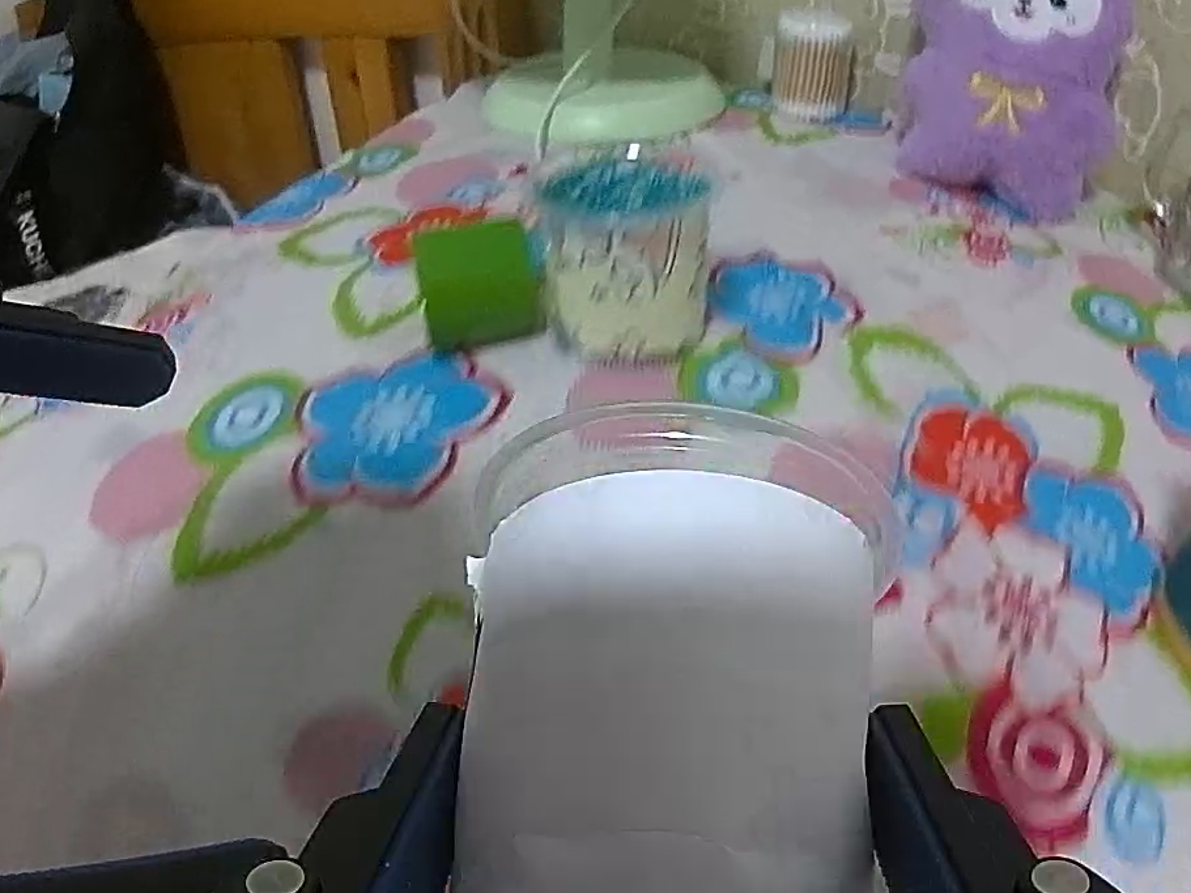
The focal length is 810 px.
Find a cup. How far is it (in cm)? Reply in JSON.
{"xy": [664, 738], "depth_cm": 9.5}
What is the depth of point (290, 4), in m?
0.62
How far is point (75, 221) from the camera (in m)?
0.70
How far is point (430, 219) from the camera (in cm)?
41.0
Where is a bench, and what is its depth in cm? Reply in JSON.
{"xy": [175, 671], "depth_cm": 22.2}
